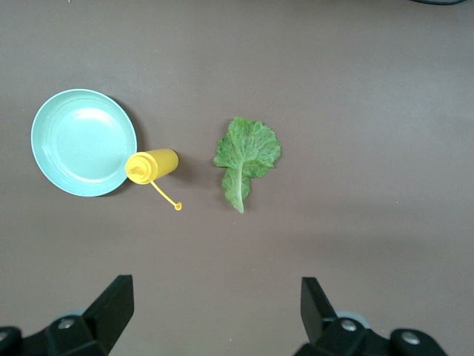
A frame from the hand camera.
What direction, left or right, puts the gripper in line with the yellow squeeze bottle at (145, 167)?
Left.

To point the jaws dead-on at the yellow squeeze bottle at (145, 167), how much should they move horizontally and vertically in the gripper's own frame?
Left: 11.8 centimeters; up: 4.8 centimeters.

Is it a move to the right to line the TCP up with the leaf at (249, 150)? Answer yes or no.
Yes.

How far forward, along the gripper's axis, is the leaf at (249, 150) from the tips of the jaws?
37.3 centimeters.

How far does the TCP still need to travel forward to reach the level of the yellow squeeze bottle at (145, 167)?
24.8 centimeters.

